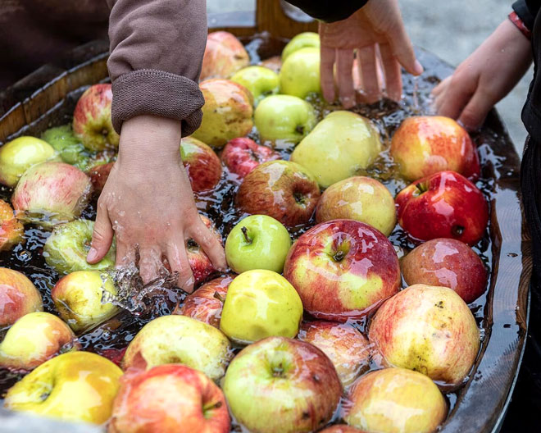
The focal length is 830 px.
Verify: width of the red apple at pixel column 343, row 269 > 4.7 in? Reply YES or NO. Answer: NO.
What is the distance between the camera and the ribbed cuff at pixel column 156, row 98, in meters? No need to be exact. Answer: I'd say 0.62 m.
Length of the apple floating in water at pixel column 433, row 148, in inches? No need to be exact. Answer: It comes to about 3 in.
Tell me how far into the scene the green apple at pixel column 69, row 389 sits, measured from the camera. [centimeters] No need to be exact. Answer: 51 cm.
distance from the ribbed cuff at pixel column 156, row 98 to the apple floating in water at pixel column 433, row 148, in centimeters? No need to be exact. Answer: Looks like 29 cm.
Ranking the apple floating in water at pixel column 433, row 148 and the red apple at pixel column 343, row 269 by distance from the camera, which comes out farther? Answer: The apple floating in water is further away.
